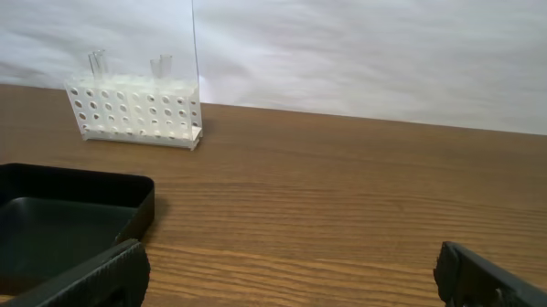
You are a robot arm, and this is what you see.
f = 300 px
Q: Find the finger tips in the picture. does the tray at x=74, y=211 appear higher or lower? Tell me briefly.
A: The tray at x=74, y=211 is higher in the picture.
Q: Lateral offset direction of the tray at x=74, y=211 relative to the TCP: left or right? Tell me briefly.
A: The answer is left.
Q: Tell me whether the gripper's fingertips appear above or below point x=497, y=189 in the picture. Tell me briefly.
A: In the picture, the gripper's fingertips are below point x=497, y=189.
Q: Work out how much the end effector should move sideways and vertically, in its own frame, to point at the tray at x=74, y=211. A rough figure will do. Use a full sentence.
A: The gripper should go 248 mm to the left and 129 mm down.
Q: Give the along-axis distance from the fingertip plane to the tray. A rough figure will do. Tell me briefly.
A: The tray: 193 mm.
